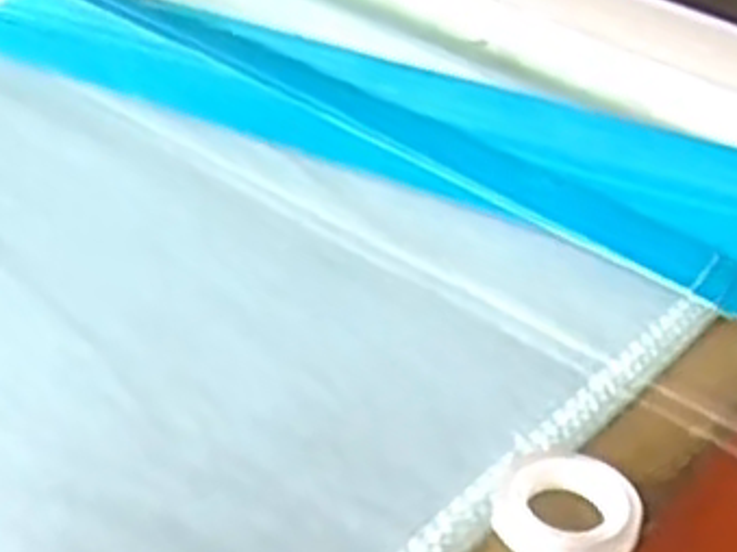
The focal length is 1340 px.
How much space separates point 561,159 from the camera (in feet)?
1.828

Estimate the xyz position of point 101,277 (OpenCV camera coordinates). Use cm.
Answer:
(-9.5, 0.0, 48.0)

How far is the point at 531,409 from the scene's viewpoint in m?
0.446

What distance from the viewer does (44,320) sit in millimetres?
459

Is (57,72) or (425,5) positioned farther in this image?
(425,5)

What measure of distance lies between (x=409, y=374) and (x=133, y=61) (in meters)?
0.230

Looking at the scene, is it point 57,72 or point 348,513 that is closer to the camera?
point 348,513

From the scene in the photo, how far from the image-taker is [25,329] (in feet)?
1.492

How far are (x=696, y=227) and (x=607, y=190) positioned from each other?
0.041m

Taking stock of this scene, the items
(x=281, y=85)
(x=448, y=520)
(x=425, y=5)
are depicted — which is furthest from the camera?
(x=425, y=5)

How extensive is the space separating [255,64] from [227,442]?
23.8 cm

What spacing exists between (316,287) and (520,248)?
85 millimetres

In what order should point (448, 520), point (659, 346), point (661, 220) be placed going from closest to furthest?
point (448, 520) → point (659, 346) → point (661, 220)

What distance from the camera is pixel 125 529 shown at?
38.9 cm

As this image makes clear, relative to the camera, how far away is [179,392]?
43.6cm

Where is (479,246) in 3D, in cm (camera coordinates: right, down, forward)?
(4.3, -1.1, 51.8)

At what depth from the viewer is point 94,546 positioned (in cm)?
38.4

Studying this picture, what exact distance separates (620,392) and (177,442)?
15.0cm

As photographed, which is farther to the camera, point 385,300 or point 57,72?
point 57,72

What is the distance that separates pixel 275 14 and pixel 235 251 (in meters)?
0.255

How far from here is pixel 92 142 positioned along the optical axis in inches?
21.65

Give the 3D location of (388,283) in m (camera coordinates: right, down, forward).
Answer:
(0.007, 0.003, 0.495)

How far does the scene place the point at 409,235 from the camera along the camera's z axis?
520mm
